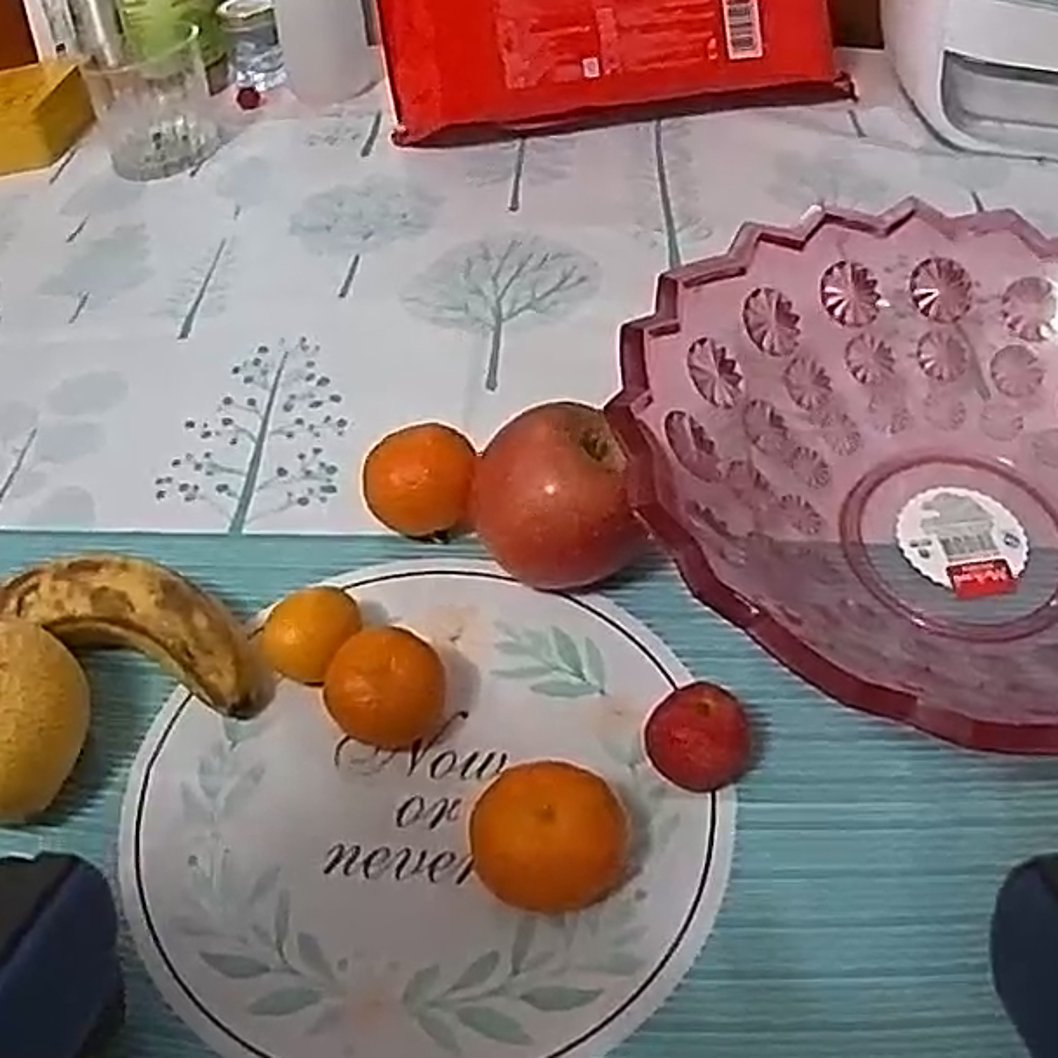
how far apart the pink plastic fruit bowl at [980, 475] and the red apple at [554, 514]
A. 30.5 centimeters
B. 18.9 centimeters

B.

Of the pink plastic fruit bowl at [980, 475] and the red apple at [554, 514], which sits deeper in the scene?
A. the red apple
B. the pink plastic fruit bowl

B.

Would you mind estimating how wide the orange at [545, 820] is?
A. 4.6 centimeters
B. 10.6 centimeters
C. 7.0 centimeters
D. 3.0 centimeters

A.

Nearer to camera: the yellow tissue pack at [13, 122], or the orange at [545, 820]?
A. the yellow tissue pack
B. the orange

B.

